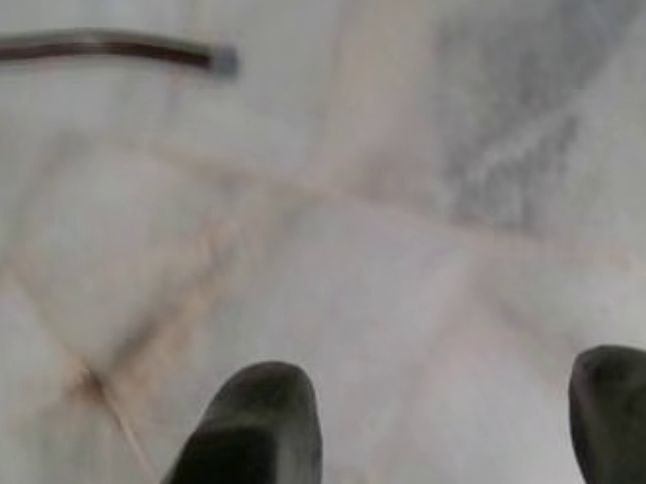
The range from the camera to the surface at (144, 348) is 70.4 centimetres.
The distance between the lens and the surface at (304, 181) is 71.5 centimetres.
From the lens, the surface at (466, 185) is about 68.3 centimetres away.
Seen from the camera, the surface at (578, 193) lies at a depth of 66.1 centimetres.
The surface at (41, 263) has a depth from the camera of 76.3 centimetres.
The distance between the lens and the surface at (427, 428) is 63.3 centimetres.
The distance from the camera to the surface at (20, 94) comes out to 84.6 centimetres.
The straight-line distance between the surface at (144, 348) and the surface at (466, 185) is 31.8 centimetres.
